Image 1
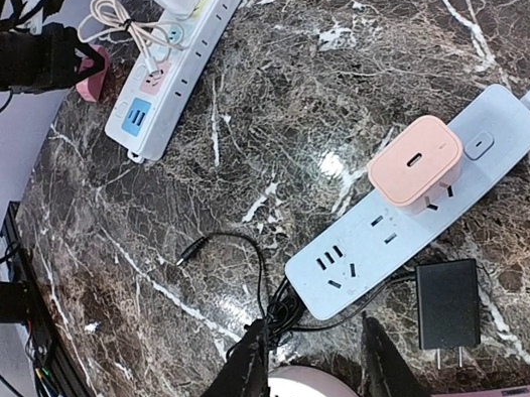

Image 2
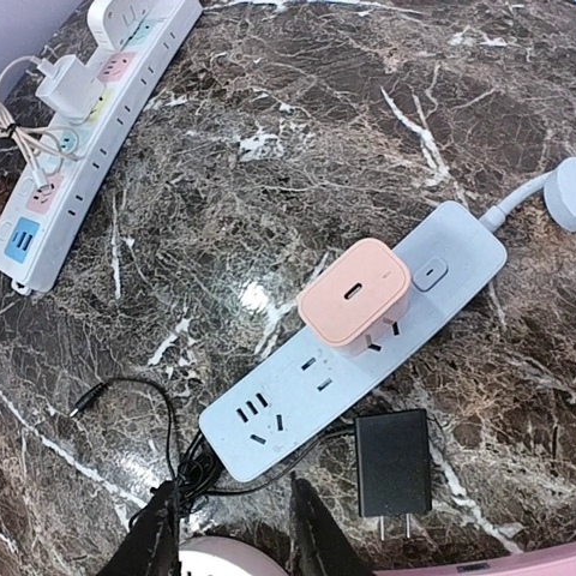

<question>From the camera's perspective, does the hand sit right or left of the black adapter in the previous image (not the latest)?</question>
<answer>left</answer>
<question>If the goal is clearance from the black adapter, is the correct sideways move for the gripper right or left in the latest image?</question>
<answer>left</answer>
